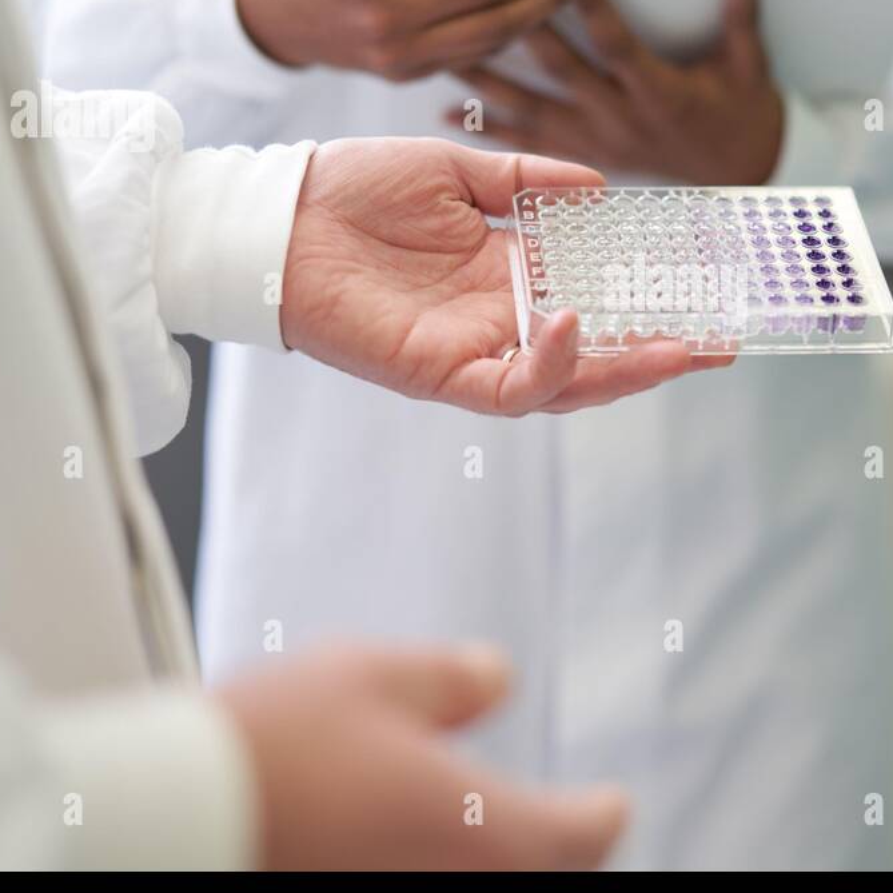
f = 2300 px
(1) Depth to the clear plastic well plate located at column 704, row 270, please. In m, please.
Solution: 0.815 meters, roughly.
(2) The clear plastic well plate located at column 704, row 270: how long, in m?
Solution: I'd guess 0.132 meters.
